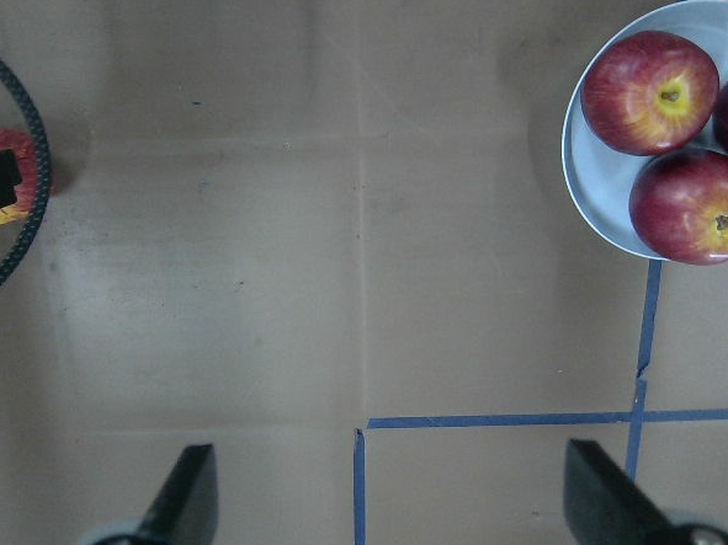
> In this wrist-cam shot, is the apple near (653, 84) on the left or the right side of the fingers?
right
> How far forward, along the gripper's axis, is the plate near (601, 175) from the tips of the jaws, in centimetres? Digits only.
28.3
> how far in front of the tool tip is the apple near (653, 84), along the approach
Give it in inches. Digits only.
8.2
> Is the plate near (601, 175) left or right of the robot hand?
right
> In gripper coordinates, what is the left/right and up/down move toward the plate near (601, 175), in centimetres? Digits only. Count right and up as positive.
17.9, 8.7
